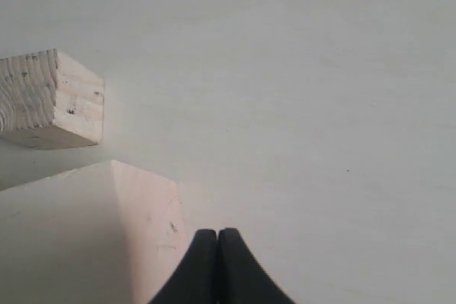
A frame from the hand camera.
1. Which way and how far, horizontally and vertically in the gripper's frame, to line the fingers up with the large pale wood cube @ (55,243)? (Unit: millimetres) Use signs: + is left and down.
(+72, +24)
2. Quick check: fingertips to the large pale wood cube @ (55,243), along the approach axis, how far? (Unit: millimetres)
45
